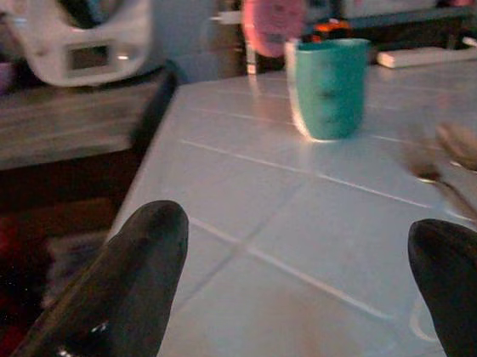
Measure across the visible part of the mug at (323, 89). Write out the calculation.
Actual size ≈ 6.9 cm
Endpoints: (295, 89), (364, 89)
Apparent size = 364 - 295 = 69 px
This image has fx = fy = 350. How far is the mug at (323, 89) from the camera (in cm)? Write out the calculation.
Depth = focal length · actual size / apparent size = 350 · 6.9 / 69 = 35.0 cm
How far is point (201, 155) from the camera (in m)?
0.376
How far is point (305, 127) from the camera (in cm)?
36.1
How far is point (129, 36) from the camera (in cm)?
75.0
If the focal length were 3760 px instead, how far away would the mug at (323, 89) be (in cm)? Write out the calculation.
Depth = focal length · actual size / apparent size = 3760 · 6.9 / 69 = 376.0 cm
